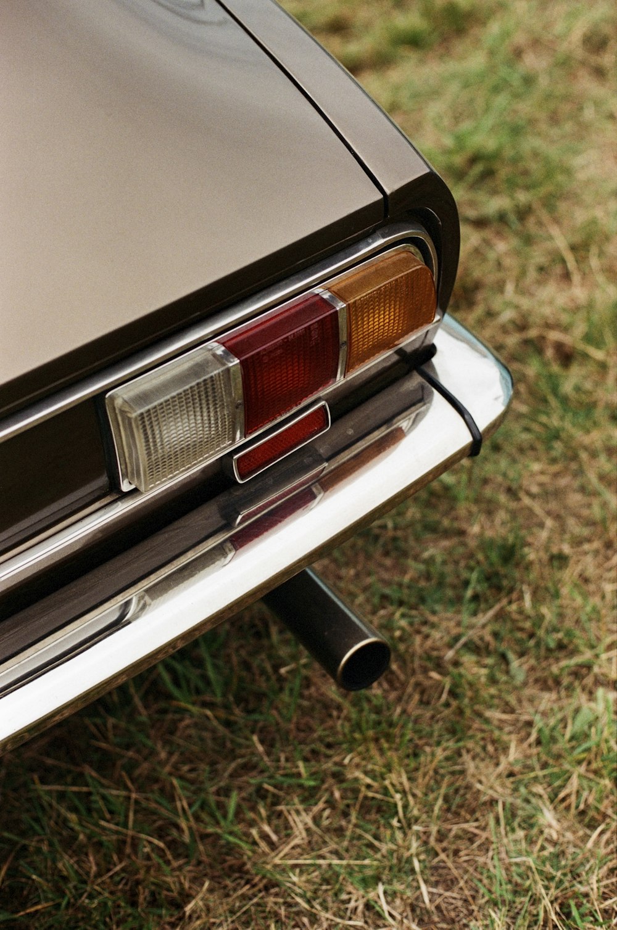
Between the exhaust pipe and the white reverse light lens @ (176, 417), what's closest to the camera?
white reverse light lens
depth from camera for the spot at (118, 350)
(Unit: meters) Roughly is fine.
1.02
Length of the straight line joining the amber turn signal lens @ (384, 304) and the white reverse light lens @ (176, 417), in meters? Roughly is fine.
0.22
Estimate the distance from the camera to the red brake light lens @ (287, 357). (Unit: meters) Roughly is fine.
1.08
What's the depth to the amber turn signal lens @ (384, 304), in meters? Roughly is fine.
1.13
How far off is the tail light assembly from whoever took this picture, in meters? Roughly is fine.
1.08
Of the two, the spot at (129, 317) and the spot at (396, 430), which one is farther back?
spot at (396, 430)
